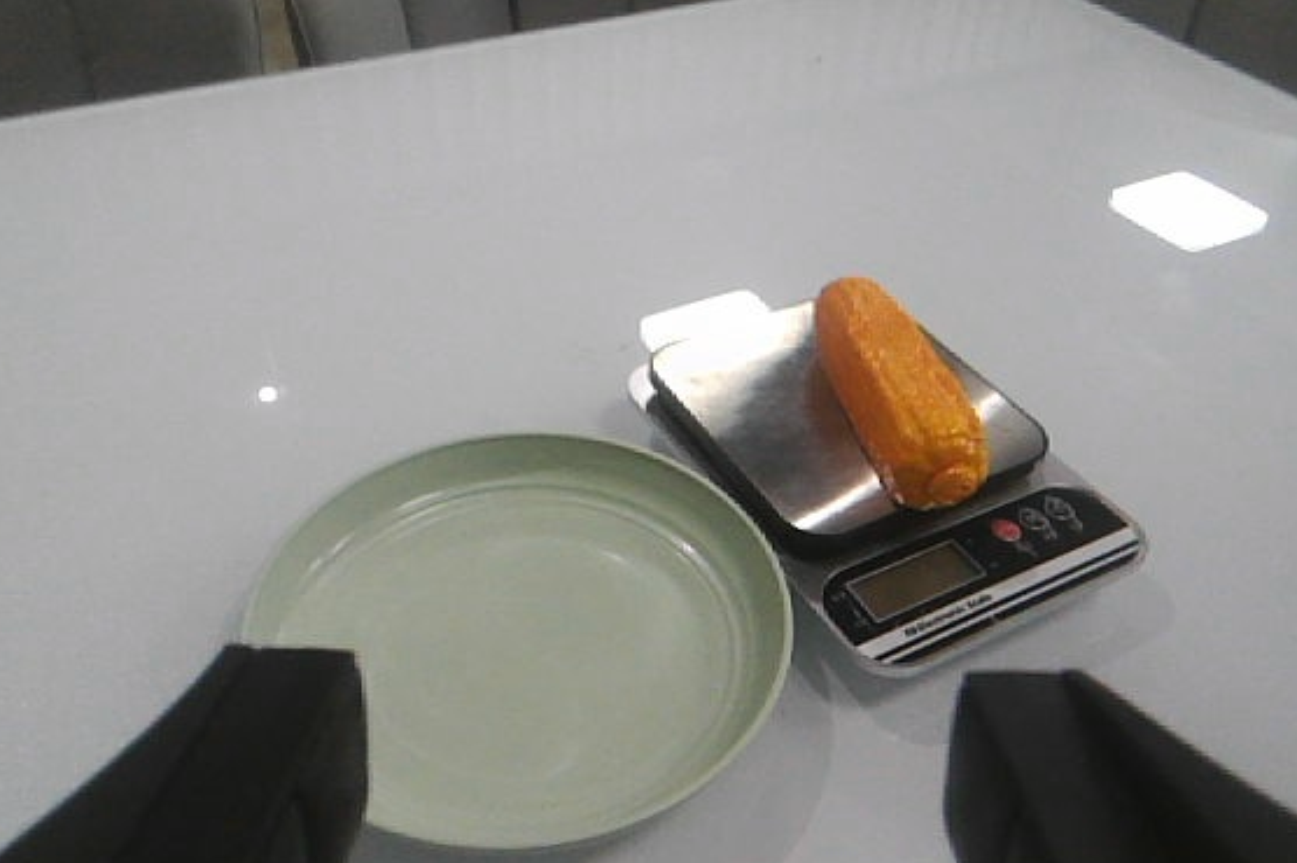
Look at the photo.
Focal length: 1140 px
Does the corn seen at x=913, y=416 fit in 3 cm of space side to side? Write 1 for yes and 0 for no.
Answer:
0
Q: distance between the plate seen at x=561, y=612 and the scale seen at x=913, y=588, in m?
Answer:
0.137 m
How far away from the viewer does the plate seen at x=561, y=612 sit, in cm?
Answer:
44.6 cm
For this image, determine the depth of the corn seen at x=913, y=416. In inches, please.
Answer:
17.2 in
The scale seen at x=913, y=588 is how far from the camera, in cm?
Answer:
44.1 cm
